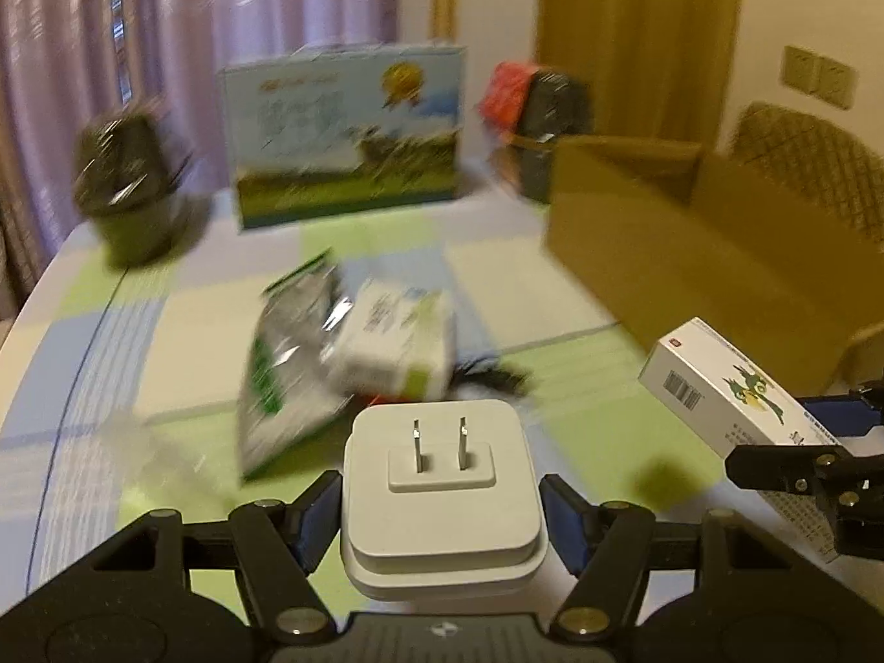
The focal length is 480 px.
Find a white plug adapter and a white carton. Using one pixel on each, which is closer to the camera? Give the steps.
White plug adapter: pixel (443, 510), depth ~ 12.8 cm
White carton: pixel (695, 372), depth ~ 18.4 cm
Compare the depths: 12.8 < 18.4
Closer: white plug adapter
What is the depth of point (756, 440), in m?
0.165
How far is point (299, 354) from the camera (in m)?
0.306
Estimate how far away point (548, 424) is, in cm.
33.0
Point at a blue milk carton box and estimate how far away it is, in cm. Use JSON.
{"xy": [332, 130], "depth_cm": 49.0}
